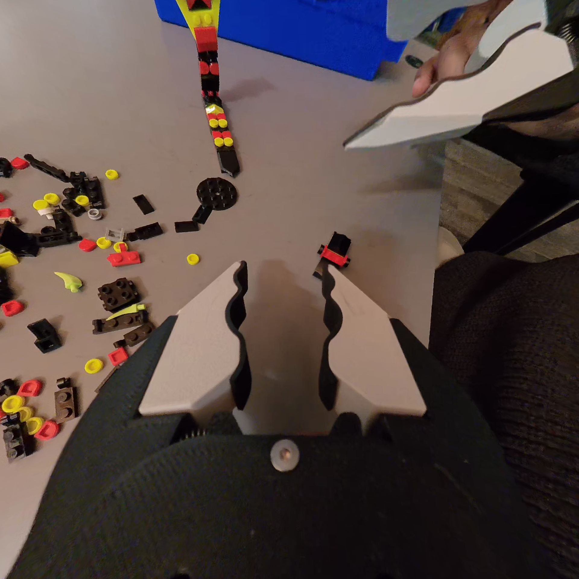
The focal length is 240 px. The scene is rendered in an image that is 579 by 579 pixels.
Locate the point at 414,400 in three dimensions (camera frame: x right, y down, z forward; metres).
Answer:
(0.033, 0.030, 0.065)

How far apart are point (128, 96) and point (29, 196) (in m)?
0.130

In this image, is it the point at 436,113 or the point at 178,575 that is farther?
the point at 436,113

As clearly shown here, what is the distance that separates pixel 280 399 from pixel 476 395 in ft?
0.398

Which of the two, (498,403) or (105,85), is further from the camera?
(105,85)

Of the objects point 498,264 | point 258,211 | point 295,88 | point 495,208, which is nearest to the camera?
point 258,211

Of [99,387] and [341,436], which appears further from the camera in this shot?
[99,387]

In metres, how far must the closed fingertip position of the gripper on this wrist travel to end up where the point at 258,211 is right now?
0.078

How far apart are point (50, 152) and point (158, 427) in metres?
0.240

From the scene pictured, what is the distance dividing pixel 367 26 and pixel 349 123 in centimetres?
10.4

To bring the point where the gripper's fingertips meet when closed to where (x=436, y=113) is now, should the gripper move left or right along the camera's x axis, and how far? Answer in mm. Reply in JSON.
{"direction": "right", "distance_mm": 72}

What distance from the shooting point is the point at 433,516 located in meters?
0.042

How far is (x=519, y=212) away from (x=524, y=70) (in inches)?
11.54

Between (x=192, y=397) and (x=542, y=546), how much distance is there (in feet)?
0.496

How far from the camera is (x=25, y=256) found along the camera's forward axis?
15.3 cm

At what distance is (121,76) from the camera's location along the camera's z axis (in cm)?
23.2

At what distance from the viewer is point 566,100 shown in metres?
0.113

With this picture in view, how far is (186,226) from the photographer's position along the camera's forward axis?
183mm

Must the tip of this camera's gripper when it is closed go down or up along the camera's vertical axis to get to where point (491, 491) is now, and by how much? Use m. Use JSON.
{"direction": "down", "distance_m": 0.055}

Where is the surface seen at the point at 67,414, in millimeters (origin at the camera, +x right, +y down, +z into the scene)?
(-114, 64, 124)

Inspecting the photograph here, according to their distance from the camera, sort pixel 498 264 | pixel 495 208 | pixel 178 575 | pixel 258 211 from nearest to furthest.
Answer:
1. pixel 178 575
2. pixel 258 211
3. pixel 498 264
4. pixel 495 208

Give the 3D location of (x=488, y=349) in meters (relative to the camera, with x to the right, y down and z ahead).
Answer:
(0.132, 0.040, 0.162)

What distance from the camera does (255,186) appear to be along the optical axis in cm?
21.5

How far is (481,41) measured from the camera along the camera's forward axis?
13.6cm

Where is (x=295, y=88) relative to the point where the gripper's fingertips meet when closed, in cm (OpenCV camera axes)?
(0.7, -22.0, 13.0)

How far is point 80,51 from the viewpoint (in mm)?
232

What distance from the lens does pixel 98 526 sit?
0.135 feet
